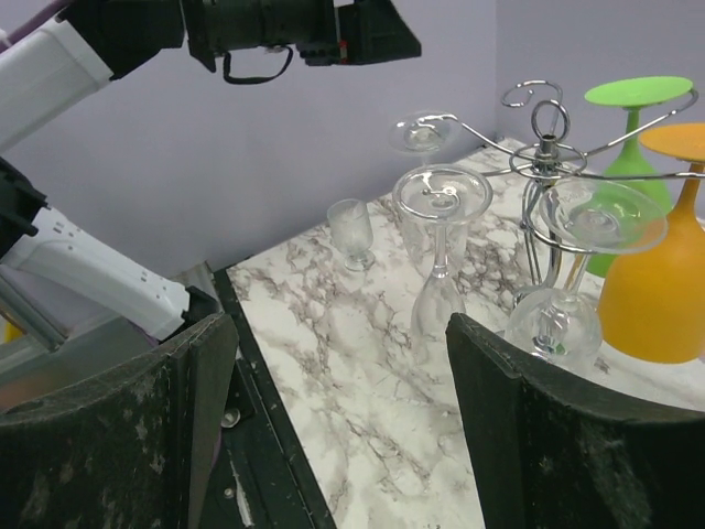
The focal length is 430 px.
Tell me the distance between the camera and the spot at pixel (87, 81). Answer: About 35.1cm
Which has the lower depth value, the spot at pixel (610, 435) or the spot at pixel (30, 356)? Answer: The spot at pixel (610, 435)
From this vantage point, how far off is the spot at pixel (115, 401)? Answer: About 7.6cm
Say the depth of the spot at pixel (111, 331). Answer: About 79.1cm
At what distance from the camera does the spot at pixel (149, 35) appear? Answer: About 33.7cm
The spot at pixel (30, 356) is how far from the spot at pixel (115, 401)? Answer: About 89.9cm
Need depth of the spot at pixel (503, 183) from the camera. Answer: About 87.3cm
